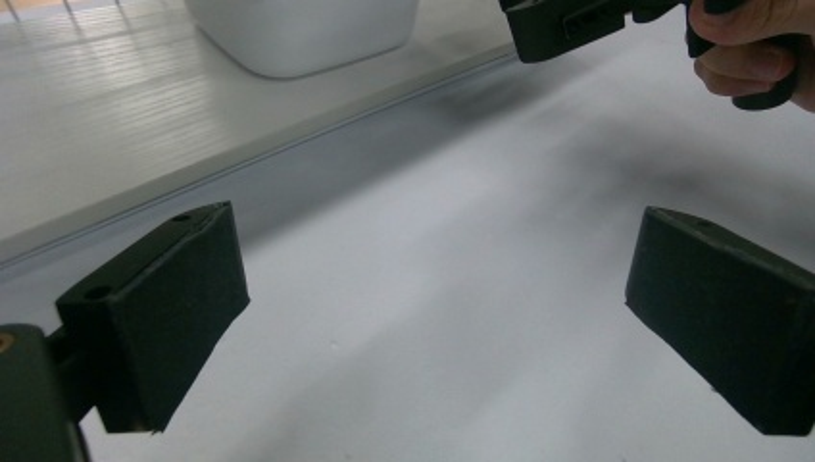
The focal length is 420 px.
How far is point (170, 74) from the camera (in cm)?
21.4
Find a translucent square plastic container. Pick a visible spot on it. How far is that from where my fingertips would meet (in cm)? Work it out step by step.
Where the fingertips would meet: pixel (444, 238), depth ≈ 11.2 cm
Translucent square plastic container: pixel (289, 37), depth ≈ 20.0 cm
Forward = object depth - fingertip depth = 20.0 - 11.2 = 8.8 cm
Right of the fingertips ≈ -6.7 cm
Down from the fingertips ≈ -9.5 cm
Straight-line distance = √(forward² + right² + down²) = √(8.8² + (-6.7)² + (-9.5)²) = 14.6 cm
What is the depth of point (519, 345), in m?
0.163
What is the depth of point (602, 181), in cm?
23.4
